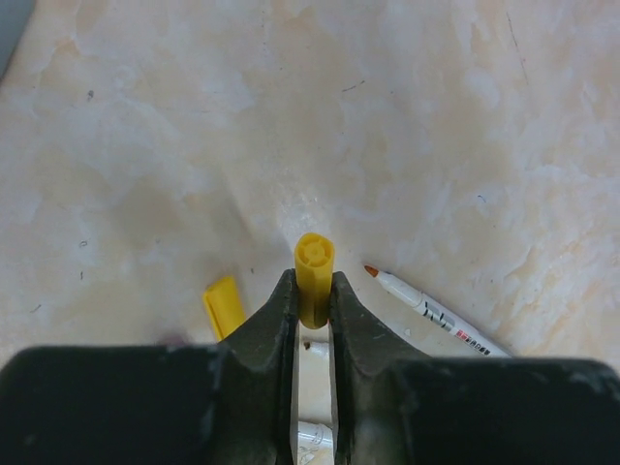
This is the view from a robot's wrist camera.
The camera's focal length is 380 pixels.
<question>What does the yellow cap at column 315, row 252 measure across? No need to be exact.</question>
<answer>1 cm</answer>
